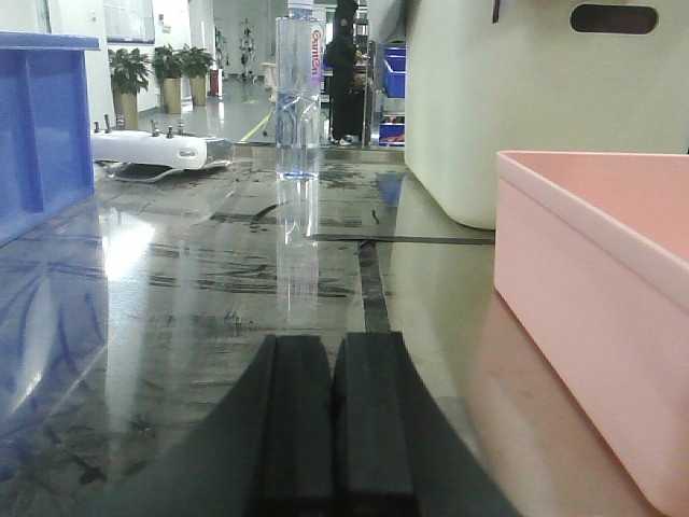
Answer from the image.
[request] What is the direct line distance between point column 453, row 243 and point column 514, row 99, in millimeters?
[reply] 137 mm
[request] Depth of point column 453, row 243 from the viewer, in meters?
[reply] 0.481 m
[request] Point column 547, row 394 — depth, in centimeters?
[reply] 27.4 cm
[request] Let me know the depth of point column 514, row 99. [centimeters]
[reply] 46.6 cm
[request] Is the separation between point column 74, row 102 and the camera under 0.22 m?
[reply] no
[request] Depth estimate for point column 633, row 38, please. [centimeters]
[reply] 45.0 cm
